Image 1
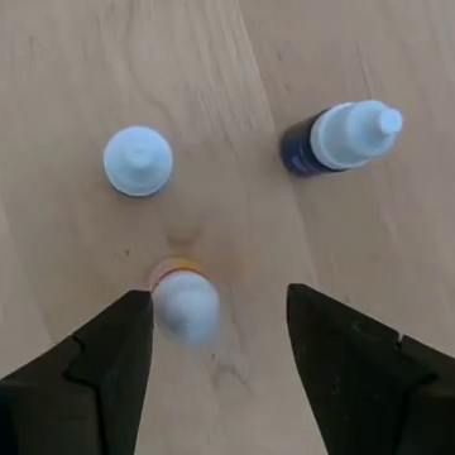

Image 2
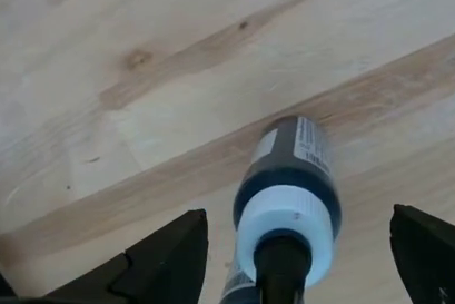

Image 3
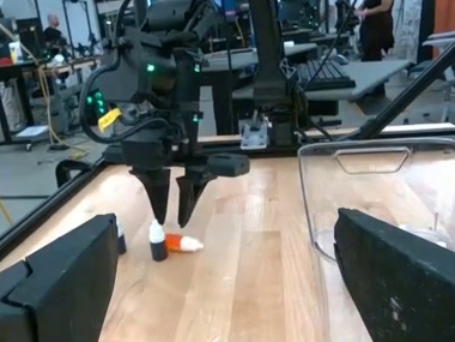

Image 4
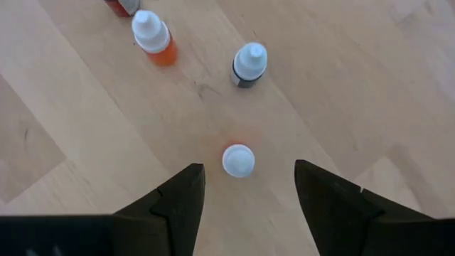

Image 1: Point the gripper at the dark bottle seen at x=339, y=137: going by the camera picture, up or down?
In the picture, up.
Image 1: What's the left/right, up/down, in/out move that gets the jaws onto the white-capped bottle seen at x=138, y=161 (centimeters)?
Roughly 2.0 centimetres to the left, 3.8 centimetres up and 0.6 centimetres back.
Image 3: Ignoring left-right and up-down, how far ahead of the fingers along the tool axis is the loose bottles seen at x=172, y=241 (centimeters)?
30.9 centimetres from the fingertips.
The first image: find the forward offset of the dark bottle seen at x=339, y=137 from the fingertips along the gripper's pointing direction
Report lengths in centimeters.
0.9 centimetres along the approach axis.
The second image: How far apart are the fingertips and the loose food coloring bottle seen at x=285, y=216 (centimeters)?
Estimated at 0.7 centimetres.
